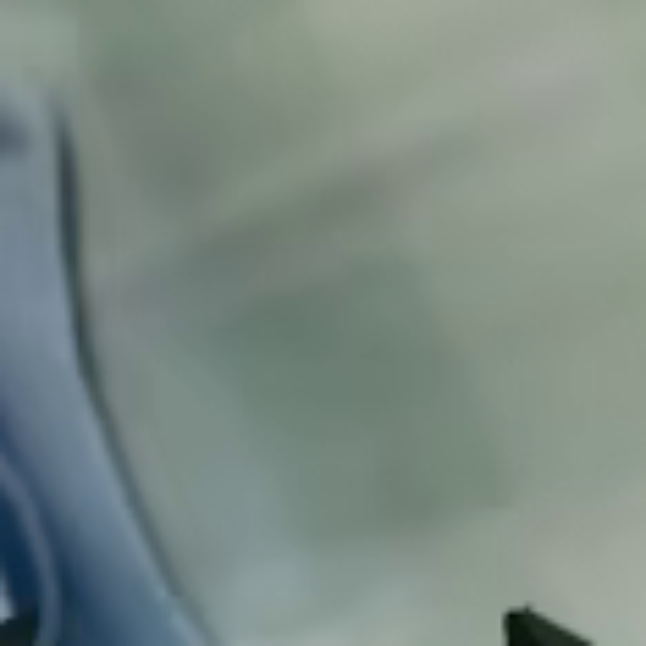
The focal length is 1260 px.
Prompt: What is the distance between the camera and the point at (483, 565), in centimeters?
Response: 19.6 cm

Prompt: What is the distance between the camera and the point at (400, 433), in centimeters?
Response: 20.1 cm

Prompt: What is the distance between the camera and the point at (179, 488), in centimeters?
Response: 22.1 cm

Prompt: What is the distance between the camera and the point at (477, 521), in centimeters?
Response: 19.7 cm

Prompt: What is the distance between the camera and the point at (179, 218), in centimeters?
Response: 21.6 cm

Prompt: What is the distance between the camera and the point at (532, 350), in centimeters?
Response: 19.1 cm

